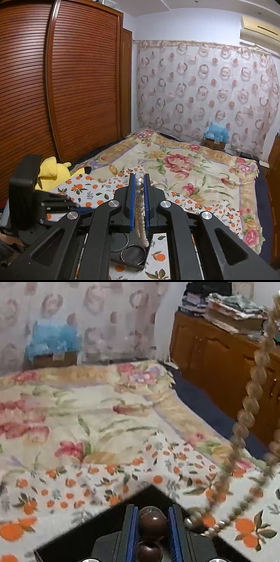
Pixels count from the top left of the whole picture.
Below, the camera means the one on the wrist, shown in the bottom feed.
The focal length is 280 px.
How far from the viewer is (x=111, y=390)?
3.952ft

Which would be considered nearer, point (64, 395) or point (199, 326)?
point (64, 395)

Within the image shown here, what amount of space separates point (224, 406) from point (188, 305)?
903 millimetres

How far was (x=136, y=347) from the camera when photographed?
2.115 metres

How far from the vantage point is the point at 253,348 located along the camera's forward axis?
149.2 cm

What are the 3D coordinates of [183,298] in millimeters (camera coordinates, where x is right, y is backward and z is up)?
(344, -2104, 1027)

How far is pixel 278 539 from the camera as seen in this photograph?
27.4cm

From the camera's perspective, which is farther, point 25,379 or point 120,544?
point 25,379

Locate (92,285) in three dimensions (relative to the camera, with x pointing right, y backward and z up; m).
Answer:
(-0.344, -1.782, 0.981)

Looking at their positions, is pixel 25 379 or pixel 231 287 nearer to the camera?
pixel 25 379

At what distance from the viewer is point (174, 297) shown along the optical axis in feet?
6.815

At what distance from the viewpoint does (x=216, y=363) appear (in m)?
1.805

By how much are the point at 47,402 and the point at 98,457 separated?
0.404 metres

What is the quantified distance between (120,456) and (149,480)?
0.197 metres

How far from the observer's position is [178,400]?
3.978 feet

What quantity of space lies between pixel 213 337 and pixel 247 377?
0.418 m

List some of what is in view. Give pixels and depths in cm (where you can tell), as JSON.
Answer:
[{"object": "dark brown wooden bead bracelet", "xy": [150, 554]}, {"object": "floral bedspread", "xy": [21, 418], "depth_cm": 93.3}]

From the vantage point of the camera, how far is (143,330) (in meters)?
2.073
